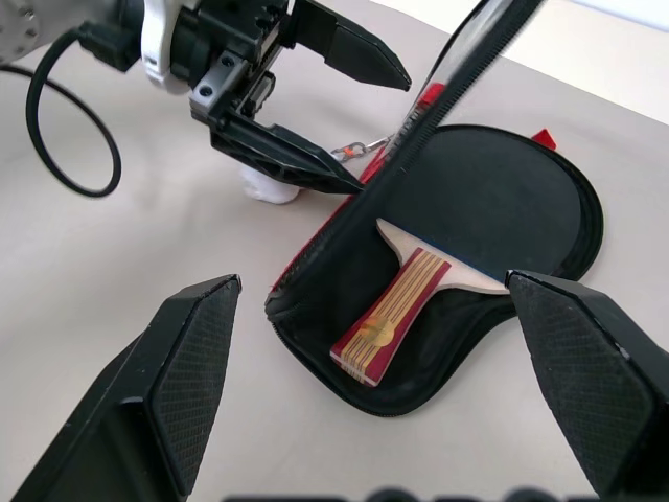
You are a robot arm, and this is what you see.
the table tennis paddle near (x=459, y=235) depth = 30.4 centimeters
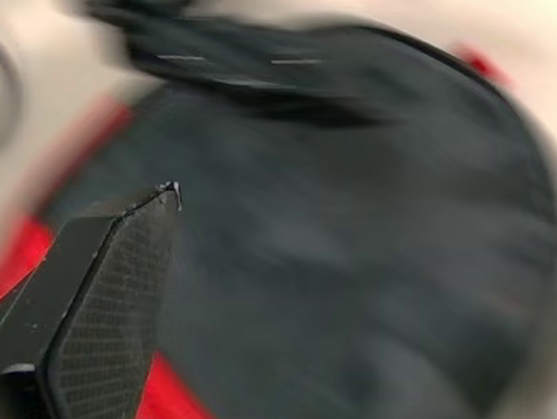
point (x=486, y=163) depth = 22.9 centimeters
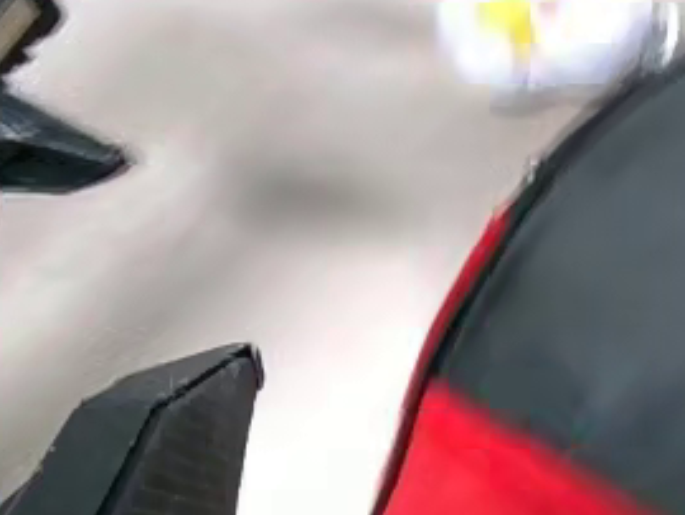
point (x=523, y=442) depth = 22.6 centimeters
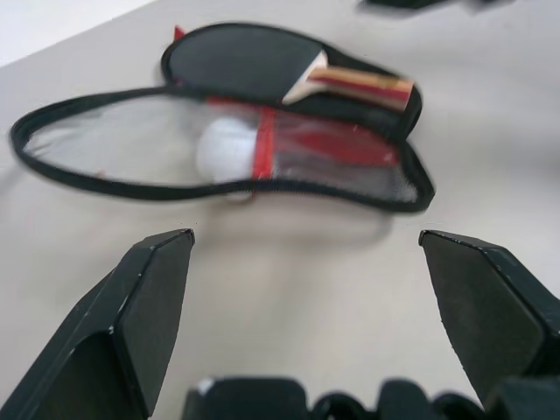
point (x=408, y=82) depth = 32.0 centimeters
